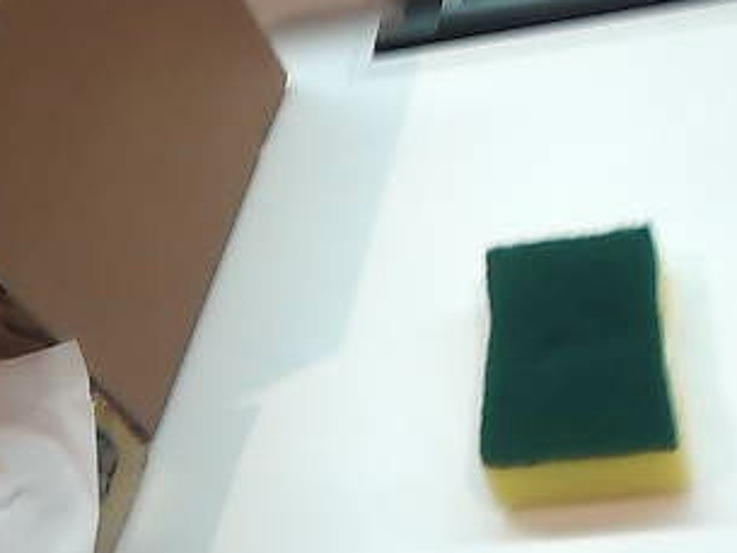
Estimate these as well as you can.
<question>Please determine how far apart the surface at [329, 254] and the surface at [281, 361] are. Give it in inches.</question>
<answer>2.4 in</answer>
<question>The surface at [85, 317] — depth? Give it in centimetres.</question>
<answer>The depth is 44.9 cm.</answer>
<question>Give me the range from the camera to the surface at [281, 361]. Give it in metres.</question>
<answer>The surface at [281, 361] sits about 0.493 m away.</answer>
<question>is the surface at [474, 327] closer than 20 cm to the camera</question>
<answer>No</answer>
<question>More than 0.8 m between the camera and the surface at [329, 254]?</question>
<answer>No</answer>
